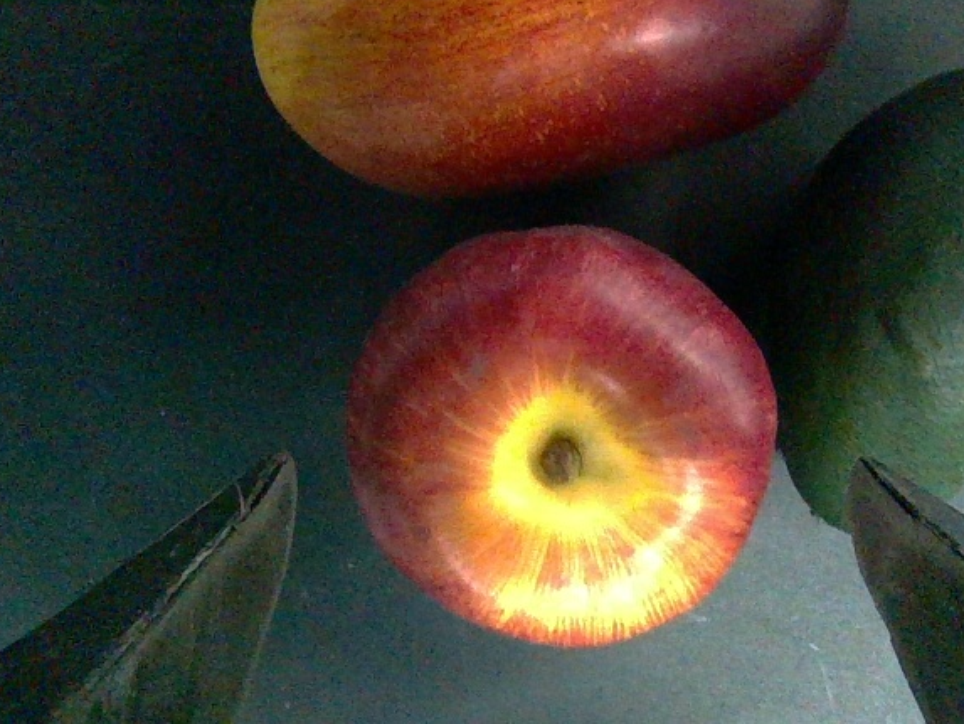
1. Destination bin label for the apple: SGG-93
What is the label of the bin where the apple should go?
The apple should go in the bin labelled SGG-93.
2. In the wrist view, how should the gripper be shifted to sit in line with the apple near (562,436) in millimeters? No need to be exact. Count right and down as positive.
-1, -6
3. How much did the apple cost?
I can't tell the apple's price from the photo.
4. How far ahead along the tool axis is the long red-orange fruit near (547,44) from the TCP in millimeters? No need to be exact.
43
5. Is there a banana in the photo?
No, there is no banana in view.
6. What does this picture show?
A red and yellow apple sits between two gripper fingers on a dark surface, with a long red-orange fruit and a dark green fruit partly in view beside it.
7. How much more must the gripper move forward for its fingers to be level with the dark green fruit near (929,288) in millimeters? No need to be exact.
24
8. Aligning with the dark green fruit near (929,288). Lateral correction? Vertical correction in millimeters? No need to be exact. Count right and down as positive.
61, -20
